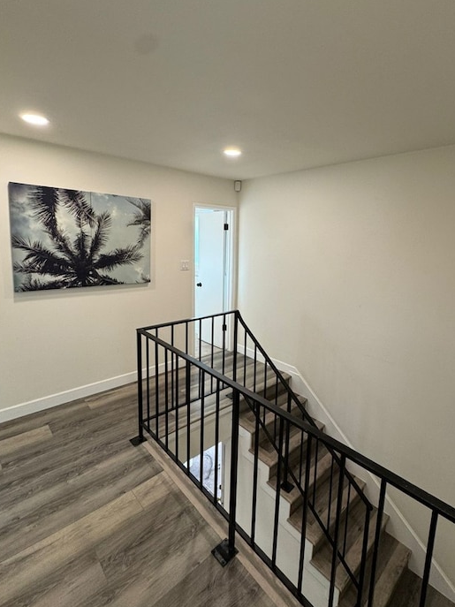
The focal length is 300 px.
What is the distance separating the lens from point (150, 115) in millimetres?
1980

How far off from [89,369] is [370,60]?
3.46 meters

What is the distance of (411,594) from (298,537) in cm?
106

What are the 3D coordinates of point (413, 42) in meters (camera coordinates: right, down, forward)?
(0.76, -1.07, 1.08)

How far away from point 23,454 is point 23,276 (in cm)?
145

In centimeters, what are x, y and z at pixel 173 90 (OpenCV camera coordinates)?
(-30, -121, 161)

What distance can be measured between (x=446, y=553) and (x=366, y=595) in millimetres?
818

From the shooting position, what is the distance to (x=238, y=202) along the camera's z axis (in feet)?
13.9

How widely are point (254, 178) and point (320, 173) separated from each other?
1021mm

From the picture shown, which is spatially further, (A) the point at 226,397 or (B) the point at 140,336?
(A) the point at 226,397

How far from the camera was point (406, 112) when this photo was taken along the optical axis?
1.71 m

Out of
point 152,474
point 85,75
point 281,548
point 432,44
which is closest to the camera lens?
point 432,44

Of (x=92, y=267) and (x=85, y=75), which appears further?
(x=92, y=267)

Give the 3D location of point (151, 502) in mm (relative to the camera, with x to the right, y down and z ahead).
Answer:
(-468, 1249, 2056)

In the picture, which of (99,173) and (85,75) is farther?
(99,173)

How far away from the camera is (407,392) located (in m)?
2.76

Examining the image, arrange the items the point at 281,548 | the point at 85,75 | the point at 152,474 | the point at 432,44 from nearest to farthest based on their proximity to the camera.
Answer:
the point at 432,44 → the point at 85,75 → the point at 152,474 → the point at 281,548

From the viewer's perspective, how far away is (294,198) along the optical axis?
11.6ft

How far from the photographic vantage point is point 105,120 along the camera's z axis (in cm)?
212

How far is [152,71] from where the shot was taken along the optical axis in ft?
4.68

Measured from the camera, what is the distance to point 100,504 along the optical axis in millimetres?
2054

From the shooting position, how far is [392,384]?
2.86m

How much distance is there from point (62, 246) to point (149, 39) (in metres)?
2.21
